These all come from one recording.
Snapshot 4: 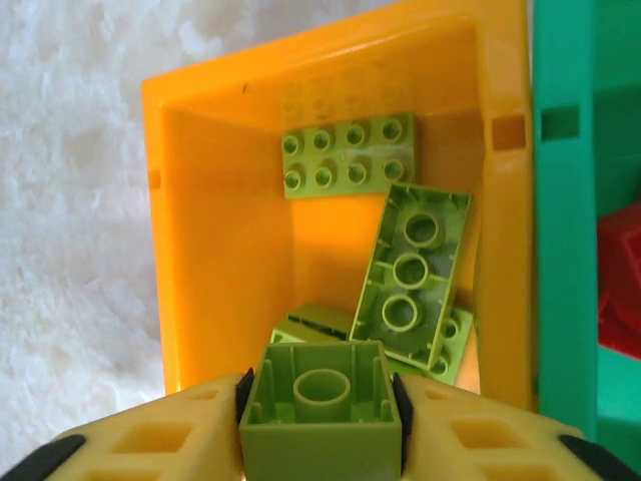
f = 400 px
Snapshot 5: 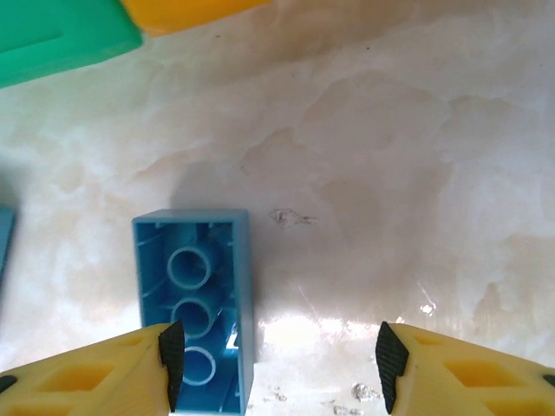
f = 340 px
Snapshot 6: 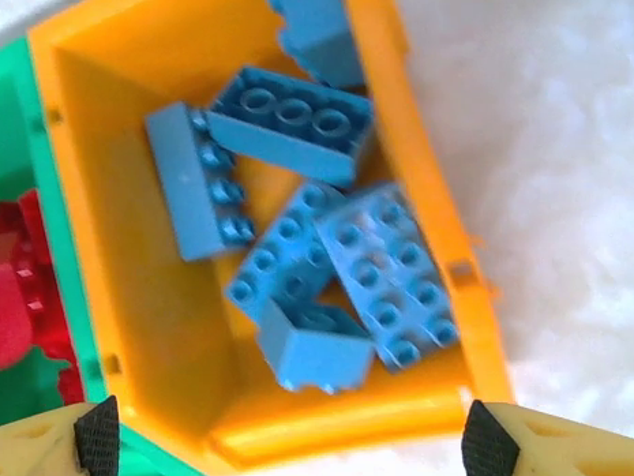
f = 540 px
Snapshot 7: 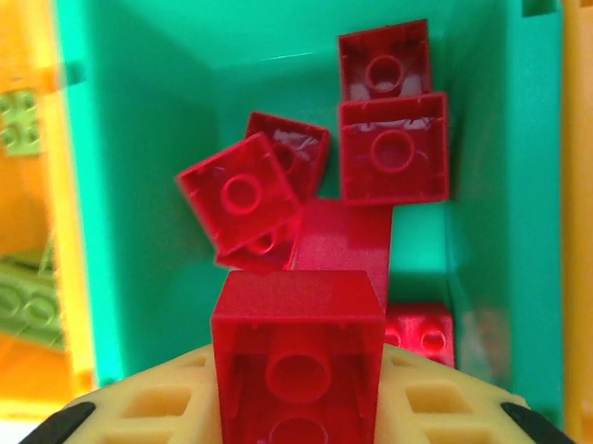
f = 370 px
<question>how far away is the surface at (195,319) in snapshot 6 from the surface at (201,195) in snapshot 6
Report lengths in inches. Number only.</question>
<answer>2.0</answer>
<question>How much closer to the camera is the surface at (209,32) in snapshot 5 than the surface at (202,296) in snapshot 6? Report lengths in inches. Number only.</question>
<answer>4.4</answer>
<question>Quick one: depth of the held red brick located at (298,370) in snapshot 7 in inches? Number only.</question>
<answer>2.8</answer>
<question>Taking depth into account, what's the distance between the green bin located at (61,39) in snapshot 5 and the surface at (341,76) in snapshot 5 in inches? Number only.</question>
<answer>3.1</answer>
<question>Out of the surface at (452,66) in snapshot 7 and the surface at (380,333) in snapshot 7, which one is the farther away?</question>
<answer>surface at (452,66) in snapshot 7</answer>
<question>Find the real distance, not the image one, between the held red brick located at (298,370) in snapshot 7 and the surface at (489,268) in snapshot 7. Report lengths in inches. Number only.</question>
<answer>2.2</answer>
